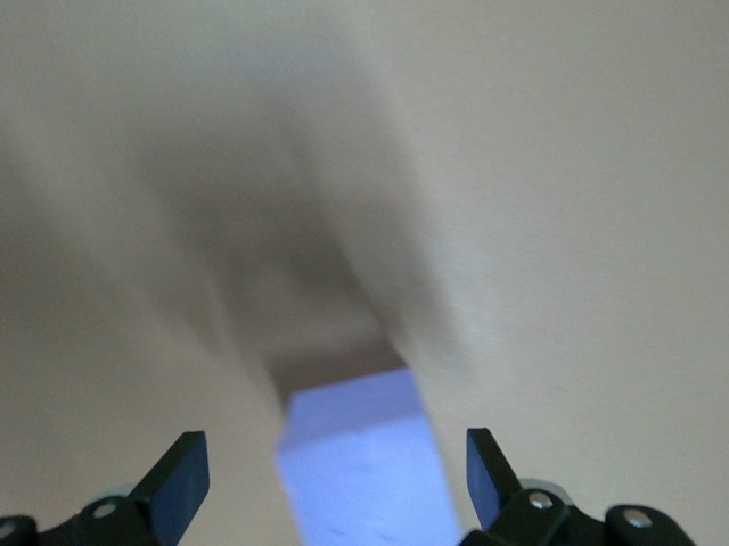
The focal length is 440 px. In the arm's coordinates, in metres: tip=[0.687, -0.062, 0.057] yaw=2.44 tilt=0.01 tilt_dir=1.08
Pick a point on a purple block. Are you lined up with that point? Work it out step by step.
Purple block: pixel (363, 469)
Going straight down, the gripper lands at: (338, 435)
Gap right in the picture: about 0.009 m
Gap up in the picture: about -0.011 m
Picture right, in the arm's axes = (cos(yaw), sin(yaw)) = (cos(2.44), sin(2.44)) = (-0.764, 0.645)
Picture up, in the arm's axes = (-sin(yaw), cos(yaw)) = (-0.645, -0.764)
Move = gap right * picture right + gap up * picture up = 0.009 * (-0.764, 0.645) + (-0.011) * (-0.645, -0.764) = (0.000, 0.014) m
New position = tip + move = (0.687, -0.062) + (0.000, 0.014) = (0.687, -0.048) m
Length of the move = sqrt(0.000^2 + 0.014^2) = 0.014 m
Lined up (within 0.02 m)? 0.014 < 0.02, so yes
